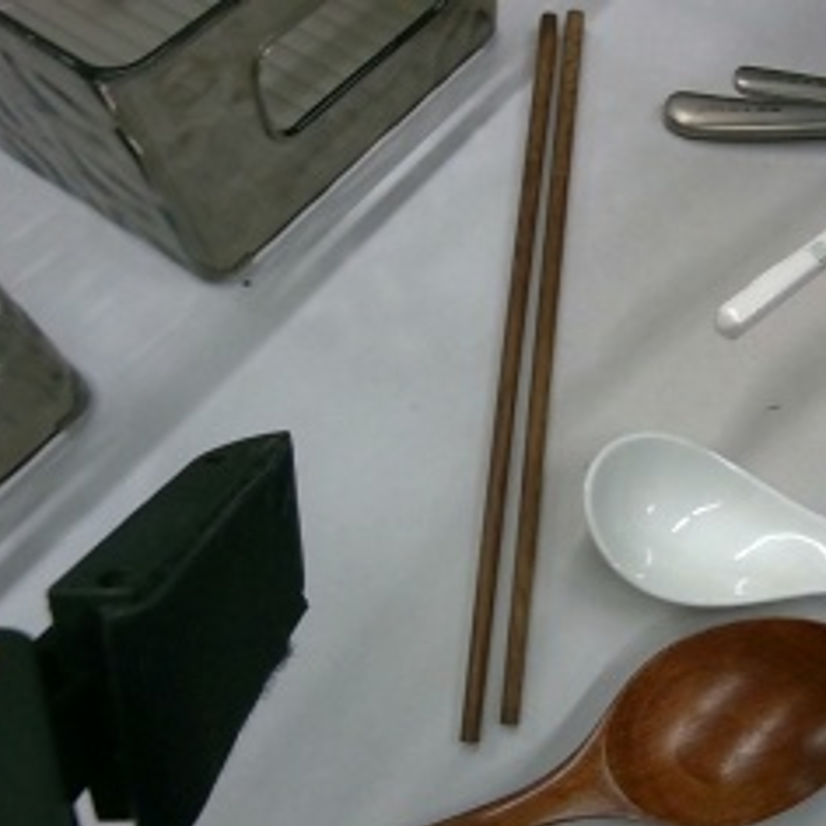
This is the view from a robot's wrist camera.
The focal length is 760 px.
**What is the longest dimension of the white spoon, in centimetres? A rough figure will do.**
6

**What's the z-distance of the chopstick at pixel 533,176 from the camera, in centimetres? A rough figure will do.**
25

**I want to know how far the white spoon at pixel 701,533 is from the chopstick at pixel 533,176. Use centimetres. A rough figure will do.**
13

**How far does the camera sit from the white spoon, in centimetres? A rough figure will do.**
19

